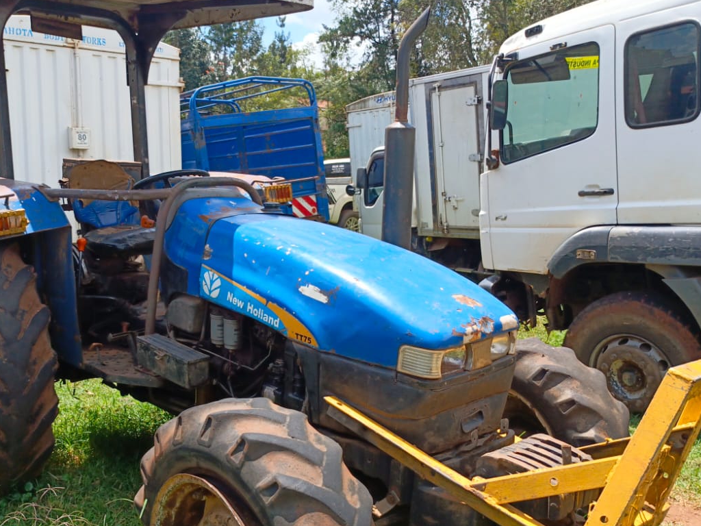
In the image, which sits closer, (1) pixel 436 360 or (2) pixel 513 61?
(1) pixel 436 360

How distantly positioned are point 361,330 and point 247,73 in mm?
34007

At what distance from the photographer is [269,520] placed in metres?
2.22

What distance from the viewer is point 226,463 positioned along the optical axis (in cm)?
234

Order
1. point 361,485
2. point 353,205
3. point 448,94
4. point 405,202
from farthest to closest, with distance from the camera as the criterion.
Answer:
point 353,205 > point 448,94 > point 405,202 > point 361,485

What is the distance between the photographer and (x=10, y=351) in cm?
318

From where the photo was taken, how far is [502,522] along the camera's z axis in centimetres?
239

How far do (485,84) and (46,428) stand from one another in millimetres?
6428

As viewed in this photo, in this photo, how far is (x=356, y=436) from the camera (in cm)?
281

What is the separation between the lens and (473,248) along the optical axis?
938 cm

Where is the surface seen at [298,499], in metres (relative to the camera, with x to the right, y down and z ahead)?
(-0.14, 0.65, 2.19)

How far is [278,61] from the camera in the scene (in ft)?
119

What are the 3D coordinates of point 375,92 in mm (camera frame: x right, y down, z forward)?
(843, -5895, 29003)

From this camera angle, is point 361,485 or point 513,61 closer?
point 361,485

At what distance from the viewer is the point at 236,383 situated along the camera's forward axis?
331 cm

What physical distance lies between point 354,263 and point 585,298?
3188 millimetres

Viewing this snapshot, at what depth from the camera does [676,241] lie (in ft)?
15.5

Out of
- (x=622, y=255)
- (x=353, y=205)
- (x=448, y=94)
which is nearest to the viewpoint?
(x=622, y=255)

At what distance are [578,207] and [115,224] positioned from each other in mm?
2911

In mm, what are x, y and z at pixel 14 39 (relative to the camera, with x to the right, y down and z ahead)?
(-3271, -2173, 7936)

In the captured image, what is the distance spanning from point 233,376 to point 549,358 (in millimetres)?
1289

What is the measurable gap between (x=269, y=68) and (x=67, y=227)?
33.1m

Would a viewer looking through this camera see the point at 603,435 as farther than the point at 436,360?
Yes
